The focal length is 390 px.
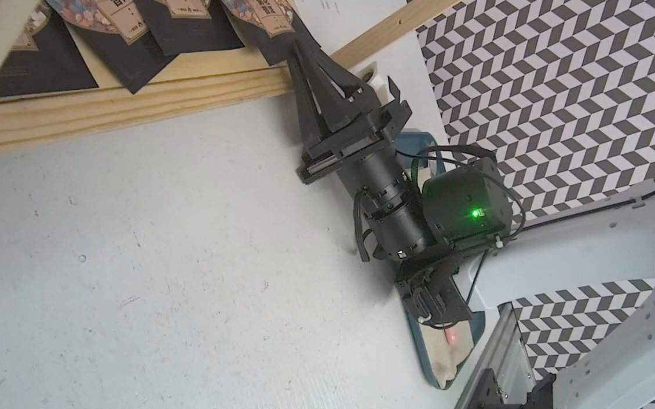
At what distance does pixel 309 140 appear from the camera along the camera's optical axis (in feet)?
1.126

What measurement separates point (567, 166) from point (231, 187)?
1.995 feet

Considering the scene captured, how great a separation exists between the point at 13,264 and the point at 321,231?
0.774 ft

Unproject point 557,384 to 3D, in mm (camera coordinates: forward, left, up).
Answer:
(423, -262, -191)

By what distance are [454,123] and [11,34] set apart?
73.0 centimetres

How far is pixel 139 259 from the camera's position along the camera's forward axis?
245 millimetres

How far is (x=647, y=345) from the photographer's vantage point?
0.339 metres

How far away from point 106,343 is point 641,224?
383 millimetres

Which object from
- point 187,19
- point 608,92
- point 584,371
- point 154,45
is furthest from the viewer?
point 608,92

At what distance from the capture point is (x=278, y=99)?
1.246 ft

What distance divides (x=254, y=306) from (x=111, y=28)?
0.654ft

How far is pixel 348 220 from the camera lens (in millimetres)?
420

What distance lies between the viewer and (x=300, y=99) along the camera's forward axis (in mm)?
337

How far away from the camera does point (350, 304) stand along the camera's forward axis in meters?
0.388

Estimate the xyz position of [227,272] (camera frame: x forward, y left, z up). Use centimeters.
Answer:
(28.9, 7.2, -4.7)

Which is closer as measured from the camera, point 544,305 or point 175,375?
point 175,375

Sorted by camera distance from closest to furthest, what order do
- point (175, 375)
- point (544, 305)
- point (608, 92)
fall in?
point (175, 375)
point (608, 92)
point (544, 305)

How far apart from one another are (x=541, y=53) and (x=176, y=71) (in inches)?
24.26

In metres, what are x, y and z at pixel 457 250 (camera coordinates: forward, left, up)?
(0.359, -0.124, -0.041)

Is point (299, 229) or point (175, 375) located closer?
point (175, 375)

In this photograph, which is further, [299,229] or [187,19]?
[299,229]

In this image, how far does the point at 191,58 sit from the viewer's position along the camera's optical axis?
0.949 feet

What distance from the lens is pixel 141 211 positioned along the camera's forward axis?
0.253 meters
